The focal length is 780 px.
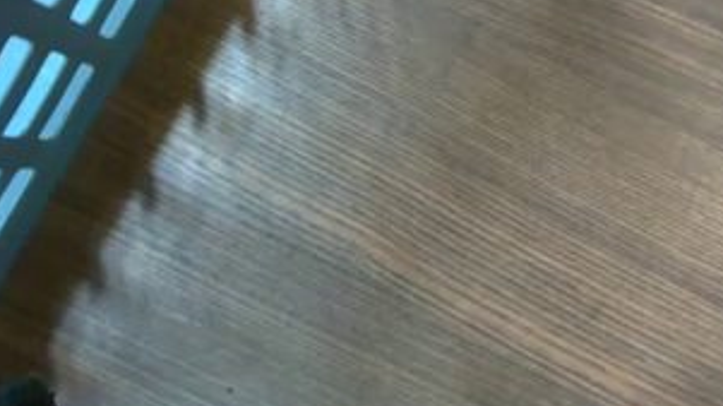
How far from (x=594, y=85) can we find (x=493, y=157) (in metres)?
0.046

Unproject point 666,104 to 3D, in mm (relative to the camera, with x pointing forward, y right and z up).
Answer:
(275, 112, 36)

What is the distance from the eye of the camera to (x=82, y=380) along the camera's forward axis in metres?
0.299

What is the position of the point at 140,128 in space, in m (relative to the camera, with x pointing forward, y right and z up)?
(0.299, -0.081, 0.028)

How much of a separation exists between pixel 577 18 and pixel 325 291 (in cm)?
13.7

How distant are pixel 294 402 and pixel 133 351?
6.1 cm

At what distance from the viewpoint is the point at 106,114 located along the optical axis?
11.85 inches

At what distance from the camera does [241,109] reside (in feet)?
0.967

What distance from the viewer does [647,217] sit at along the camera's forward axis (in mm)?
275

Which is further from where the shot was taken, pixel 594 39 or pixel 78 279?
pixel 78 279

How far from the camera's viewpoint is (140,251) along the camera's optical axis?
0.298 m

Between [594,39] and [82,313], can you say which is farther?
[82,313]

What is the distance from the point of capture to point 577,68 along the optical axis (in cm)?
27.9

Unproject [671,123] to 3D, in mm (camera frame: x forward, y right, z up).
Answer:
(274, 114, 29)

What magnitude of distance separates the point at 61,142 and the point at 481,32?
150mm

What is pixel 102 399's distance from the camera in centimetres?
29.8

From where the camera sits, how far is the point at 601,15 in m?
0.279

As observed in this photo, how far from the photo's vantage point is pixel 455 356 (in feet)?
0.925

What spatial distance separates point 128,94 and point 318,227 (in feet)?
0.285

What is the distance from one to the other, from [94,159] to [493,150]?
147mm
